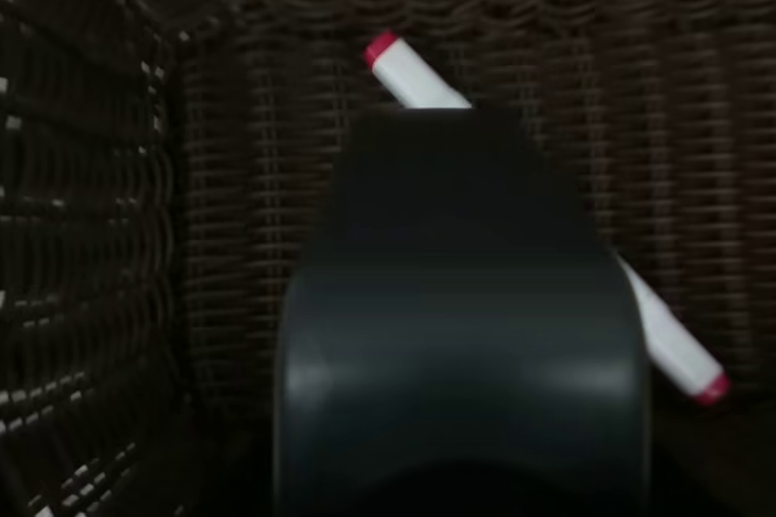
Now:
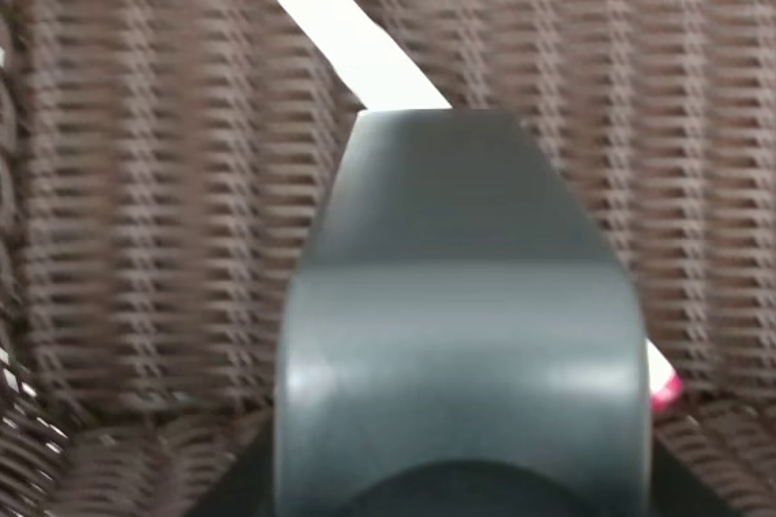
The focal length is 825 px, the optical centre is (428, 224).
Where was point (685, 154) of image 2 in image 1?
[717, 186]
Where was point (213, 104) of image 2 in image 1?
[326, 160]
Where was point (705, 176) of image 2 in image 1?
[737, 203]
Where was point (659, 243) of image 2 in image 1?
[701, 261]
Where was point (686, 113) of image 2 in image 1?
[715, 151]
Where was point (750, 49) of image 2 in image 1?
[766, 94]
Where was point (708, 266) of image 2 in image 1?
[746, 280]
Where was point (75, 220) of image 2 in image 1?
[220, 256]
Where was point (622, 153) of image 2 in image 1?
[663, 186]
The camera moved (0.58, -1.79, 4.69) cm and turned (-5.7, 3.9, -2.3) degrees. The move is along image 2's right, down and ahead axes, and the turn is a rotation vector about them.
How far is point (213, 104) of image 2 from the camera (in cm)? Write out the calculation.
Same point in image 1: (326, 160)
Lens distortion: small
With the camera's turn undone = (326, 160) rotated by (5.7, -3.9, 2.3) degrees = (271, 70)
Disparity in x = 271 - 213 = 58 px
Pixels from centre = 271 - 428 = -157 px
Depth = (focal length × move right - pixels from centre × move ahead) / disparity = (825 × 0.58 - (-157) × 4.69) / 58 = (478.5 - (-736.33)) / 58 = 1214.83 / 58 = 20.9 cm
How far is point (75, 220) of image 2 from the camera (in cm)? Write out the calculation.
Same point in image 1: (220, 256)
Lens distortion: small
With the camera's turn undone = (220, 256) rotated by (5.7, -3.9, 2.3) degrees = (159, 164)
Disparity in x = 159 - 75 = 84 px
Pixels from centre = 159 - 428 = -269 px
Depth = (focal length × move right - pixels from centre × move ahead) / disparity = (825 × 0.58 - (-269) × 4.69) / 84 = (478.5 - (-1261.61)) / 84 = 1740.11 / 84 = 20.7 cm
